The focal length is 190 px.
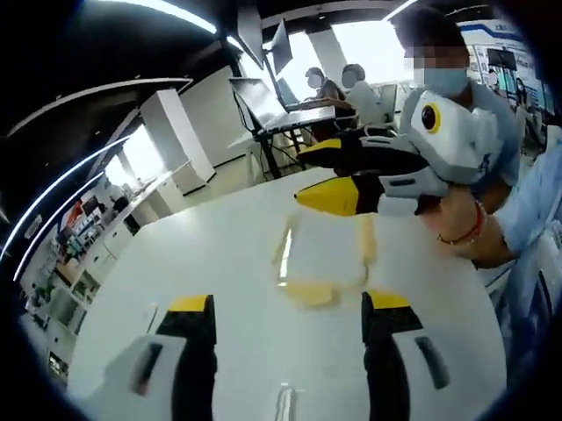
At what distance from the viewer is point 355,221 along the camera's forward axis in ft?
1.032

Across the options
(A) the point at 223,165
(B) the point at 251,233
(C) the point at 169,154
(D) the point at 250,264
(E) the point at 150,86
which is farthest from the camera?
(A) the point at 223,165

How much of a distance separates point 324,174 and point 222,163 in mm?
4976

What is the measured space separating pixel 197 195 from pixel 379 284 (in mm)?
4050

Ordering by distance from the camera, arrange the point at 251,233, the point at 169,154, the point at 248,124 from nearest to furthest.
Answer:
the point at 251,233
the point at 248,124
the point at 169,154

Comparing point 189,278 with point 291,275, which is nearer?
point 291,275

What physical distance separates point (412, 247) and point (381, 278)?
0.229ft

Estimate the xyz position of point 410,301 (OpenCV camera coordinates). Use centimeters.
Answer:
(14.8, 11.0, 16.4)

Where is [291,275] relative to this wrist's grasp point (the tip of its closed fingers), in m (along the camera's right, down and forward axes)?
(0.012, 0.051, 0.145)

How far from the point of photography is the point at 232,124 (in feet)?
14.161

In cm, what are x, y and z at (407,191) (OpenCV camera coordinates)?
(9.8, -1.4, 12.6)

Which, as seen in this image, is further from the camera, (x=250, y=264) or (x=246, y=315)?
(x=250, y=264)

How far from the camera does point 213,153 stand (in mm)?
4746

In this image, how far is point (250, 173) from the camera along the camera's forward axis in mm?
2193

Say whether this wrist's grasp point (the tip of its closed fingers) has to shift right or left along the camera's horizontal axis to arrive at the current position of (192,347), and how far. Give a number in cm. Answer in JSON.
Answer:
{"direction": "left", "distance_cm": 3.6}

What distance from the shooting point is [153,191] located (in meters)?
2.369

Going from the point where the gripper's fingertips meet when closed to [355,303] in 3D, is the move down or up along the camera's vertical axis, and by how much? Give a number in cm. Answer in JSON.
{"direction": "down", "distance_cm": 6.6}

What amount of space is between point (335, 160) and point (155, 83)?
4576mm

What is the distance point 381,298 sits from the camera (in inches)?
3.51

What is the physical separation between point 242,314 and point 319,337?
0.392ft

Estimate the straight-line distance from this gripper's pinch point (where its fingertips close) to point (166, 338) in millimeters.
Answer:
88

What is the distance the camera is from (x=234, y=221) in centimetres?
47.4

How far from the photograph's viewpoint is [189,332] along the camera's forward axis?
0.197ft

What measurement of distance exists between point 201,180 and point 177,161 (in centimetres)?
80.6

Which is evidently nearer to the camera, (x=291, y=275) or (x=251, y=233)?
(x=291, y=275)

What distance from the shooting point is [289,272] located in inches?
10.94

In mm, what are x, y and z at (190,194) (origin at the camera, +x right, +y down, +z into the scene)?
(-2306, -366, 4025)
